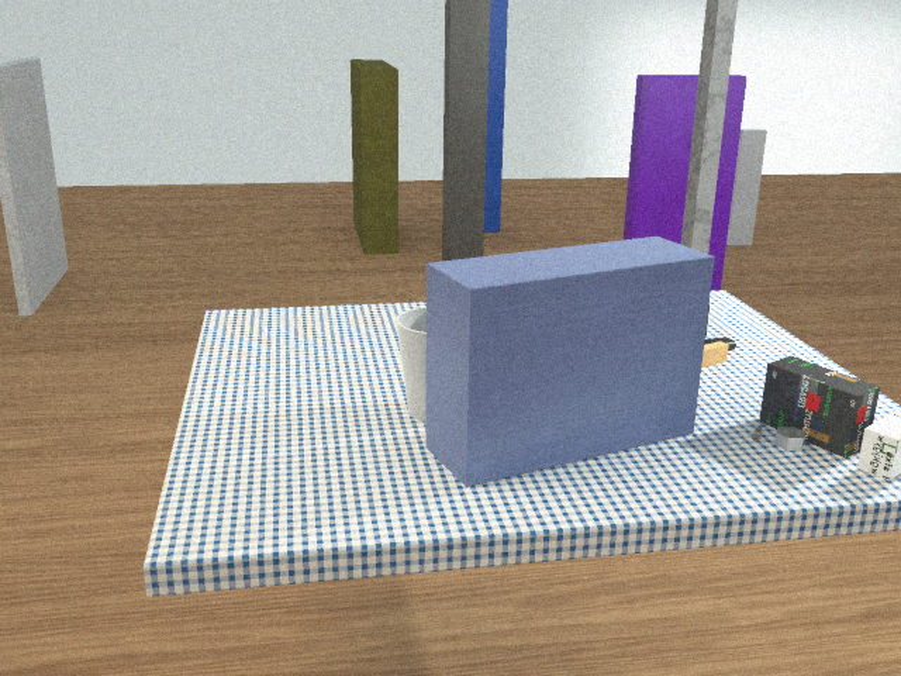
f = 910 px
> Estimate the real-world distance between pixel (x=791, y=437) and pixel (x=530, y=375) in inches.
11
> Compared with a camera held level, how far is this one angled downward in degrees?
20
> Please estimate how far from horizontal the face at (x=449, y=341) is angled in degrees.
90
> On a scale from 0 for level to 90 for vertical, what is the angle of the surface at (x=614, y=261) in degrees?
0
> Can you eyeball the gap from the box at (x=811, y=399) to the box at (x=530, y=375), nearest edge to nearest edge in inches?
3
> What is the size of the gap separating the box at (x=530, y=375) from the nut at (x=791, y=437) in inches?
3
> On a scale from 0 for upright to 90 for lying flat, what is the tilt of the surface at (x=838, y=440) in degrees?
0
